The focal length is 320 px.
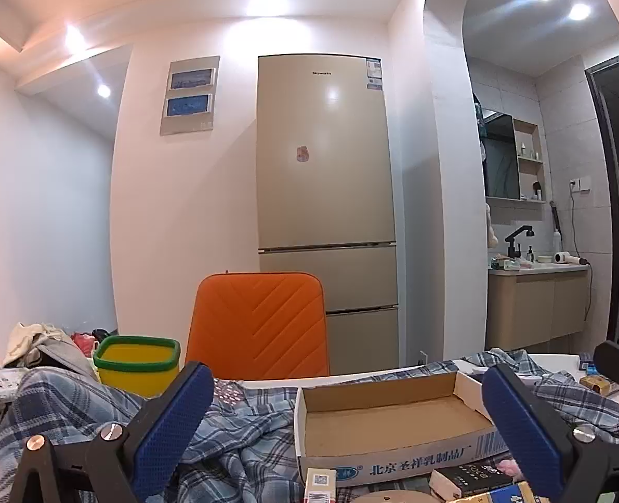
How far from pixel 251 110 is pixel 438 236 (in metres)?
1.20

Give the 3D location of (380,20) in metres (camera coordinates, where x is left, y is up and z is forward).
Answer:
(-0.414, 1.550, 1.681)

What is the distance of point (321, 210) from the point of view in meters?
1.18

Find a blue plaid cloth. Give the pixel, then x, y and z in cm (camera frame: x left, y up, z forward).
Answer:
[222,450], at (9.7, -20.4, 27.9)

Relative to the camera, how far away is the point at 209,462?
10.39 inches

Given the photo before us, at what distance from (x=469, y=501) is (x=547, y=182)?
237.7cm

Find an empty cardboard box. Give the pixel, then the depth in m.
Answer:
(389, 419), 0.373 m

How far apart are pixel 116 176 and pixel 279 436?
178.9 centimetres

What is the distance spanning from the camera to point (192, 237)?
5.360ft

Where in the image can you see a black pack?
(466, 478)

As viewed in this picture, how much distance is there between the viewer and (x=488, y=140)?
1726mm

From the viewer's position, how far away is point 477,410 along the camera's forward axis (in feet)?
1.13

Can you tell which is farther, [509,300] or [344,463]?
[509,300]

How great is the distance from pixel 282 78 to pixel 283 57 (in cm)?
10.6

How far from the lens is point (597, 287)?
1.39 metres

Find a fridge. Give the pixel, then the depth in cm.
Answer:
(326,195), 117.6 cm

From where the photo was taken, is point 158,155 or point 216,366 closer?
point 216,366

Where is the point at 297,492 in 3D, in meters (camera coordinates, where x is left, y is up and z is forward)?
(0.018, -0.222, 0.235)

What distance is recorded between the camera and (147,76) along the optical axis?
62.93 inches

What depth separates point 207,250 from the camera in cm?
164.1

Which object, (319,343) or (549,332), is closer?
(319,343)
